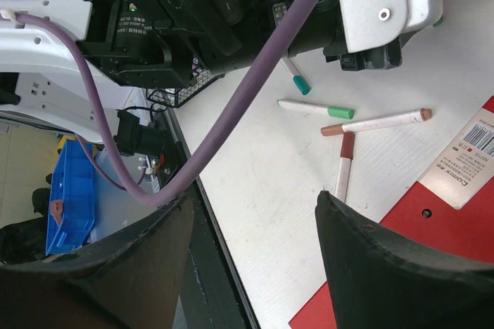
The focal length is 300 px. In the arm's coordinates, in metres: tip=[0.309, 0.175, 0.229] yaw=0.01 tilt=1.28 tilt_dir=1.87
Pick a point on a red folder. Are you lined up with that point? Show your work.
Red folder: at (487, 223)
Going straight down, the gripper lands at: (407, 224)
Error right in the picture ≈ 0.066 m
Error up in the picture ≈ -0.005 m
Picture right, in the arm's axes = (cos(yaw), sin(yaw)) = (cos(0.01), sin(0.01)) = (1.000, 0.010)
Picture up, in the arm's axes = (-sin(yaw), cos(yaw)) = (-0.010, 1.000)
Move = error right × picture right + error up × picture up = 0.066 × (1.000, 0.010) + (-0.005) × (-0.010, 1.000) = (0.066, -0.004) m
Goal = tip + move = (0.309, 0.175) + (0.066, -0.004) = (0.375, 0.171) m
Length of the move = √(0.066² + (-0.004)²) = 0.066 m
Lined up (within 0.02 m)? 0.066 ≥ 0.02, so no
